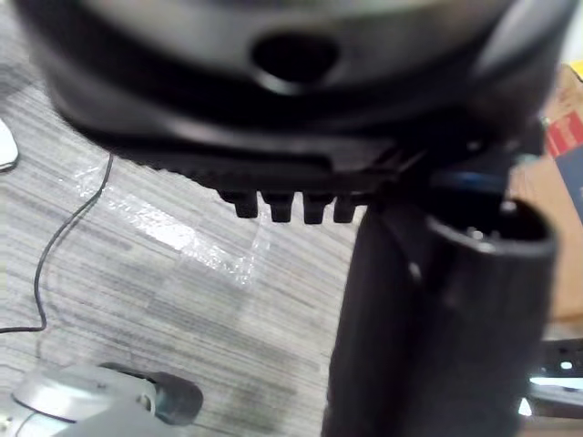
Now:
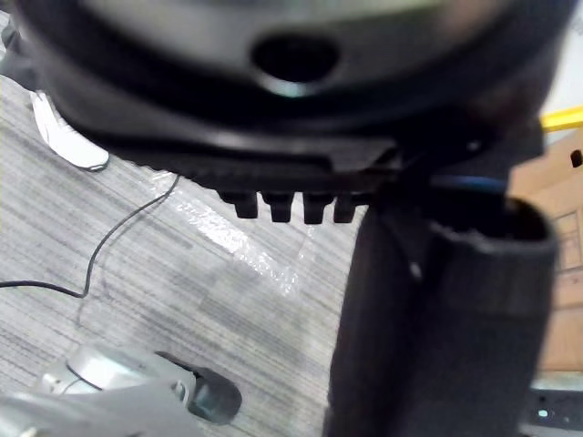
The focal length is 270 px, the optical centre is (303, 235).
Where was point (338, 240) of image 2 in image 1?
[294, 227]
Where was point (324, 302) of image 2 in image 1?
[282, 289]
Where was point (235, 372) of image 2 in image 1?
[193, 372]
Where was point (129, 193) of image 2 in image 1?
[49, 194]
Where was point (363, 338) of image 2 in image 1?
on the gripper
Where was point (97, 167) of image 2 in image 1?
[6, 165]
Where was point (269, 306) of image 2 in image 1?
[224, 300]
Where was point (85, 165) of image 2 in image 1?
out of view
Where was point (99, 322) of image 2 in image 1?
[31, 341]
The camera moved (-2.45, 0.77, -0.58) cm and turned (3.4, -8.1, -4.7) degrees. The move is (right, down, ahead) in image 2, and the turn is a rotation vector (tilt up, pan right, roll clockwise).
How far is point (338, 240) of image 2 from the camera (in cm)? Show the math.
Match in image 1: (294, 227)
Lens distortion: small
With the camera's turn undone = (294, 227) rotated by (-3.4, 8.1, 4.7) degrees = (332, 244)
Parallax in x = 332 - 338 = -6 px, too small to triangulate
Depth by eye: about 79.3 cm
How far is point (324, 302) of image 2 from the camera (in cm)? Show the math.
Match in image 1: (282, 289)
Lens distortion: small
With the camera's turn undone = (282, 289) rotated by (-3.4, 8.1, 4.7) degrees = (315, 305)
Parallax in x = 315 - 324 = -9 px, too small to triangulate
Depth by eye: about 71.1 cm
